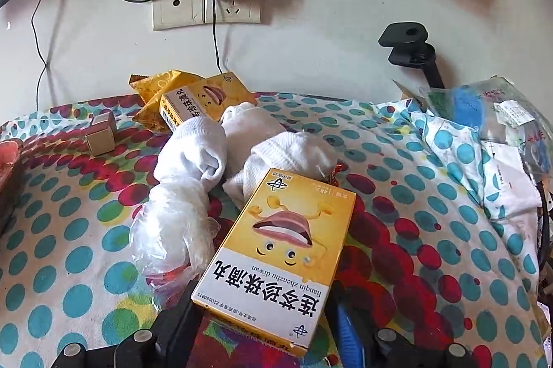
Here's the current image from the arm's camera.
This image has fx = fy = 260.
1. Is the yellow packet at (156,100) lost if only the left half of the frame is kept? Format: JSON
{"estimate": "no"}
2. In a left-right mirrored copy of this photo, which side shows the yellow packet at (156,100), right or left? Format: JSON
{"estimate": "right"}
